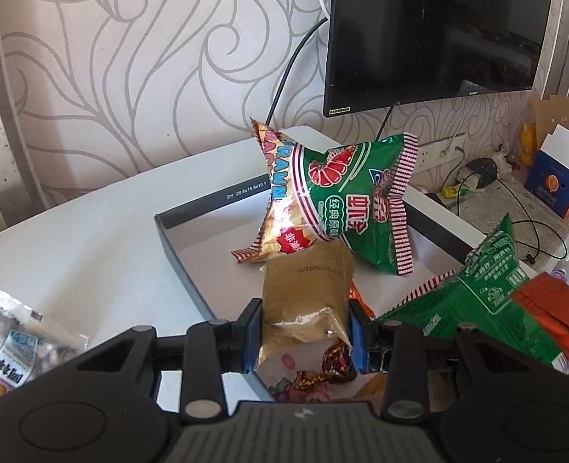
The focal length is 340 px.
Q1. Estimate how far the spot at [401, 72] lies from the spot at [404, 362] in the physical scene.
A1. Approx. 58.9 cm

Q2. Estimate how far the spot at [519, 379] lies from the spot at [540, 234] in the physical scene.
A2. Approx. 108.1 cm

Q3. Estimate how far the spot at [444, 53] lies from the spot at [560, 237] in the physical scene.
A3. Approx. 73.5 cm

Q4. How far is the spot at [540, 234] from me, looking through this camera?
A4. Approx. 85.0 cm

Q5. Say the depth of the spot at [519, 379].
A5. Approx. 5.9 cm

Q6. Can you tell how far the spot at [536, 49] is from the camera?
A6. Approx. 77.2 cm

